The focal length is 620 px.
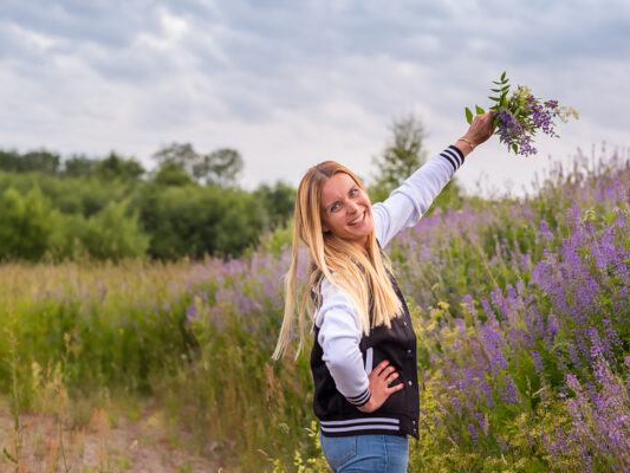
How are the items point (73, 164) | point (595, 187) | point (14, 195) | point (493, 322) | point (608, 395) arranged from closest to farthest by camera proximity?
point (608, 395) → point (493, 322) → point (595, 187) → point (14, 195) → point (73, 164)

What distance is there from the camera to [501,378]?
11.4ft

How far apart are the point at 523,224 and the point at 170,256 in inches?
1064

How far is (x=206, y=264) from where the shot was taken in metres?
10.7

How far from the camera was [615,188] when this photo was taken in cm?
542

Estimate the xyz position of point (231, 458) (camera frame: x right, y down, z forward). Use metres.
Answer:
(-0.78, 2.08, 5.80)

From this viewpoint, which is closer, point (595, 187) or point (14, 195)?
point (595, 187)

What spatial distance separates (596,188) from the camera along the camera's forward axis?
241 inches

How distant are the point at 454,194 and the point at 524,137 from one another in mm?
8153

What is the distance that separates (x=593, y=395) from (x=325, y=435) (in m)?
1.40

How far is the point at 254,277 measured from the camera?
7.98 m

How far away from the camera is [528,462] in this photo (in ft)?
10.2

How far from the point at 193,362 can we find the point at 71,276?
392 centimetres

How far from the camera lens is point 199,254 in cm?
3064

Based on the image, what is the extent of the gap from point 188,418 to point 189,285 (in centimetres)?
263

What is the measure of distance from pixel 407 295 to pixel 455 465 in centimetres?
216

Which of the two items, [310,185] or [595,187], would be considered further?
[595,187]

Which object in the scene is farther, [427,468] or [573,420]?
[427,468]

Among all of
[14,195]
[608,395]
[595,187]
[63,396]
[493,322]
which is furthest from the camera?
[14,195]

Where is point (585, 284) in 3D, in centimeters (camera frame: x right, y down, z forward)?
(150, 27, 339)

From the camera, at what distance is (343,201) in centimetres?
273

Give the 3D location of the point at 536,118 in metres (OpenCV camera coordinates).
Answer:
(1.16, -0.61, 3.20)

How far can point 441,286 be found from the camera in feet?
17.3
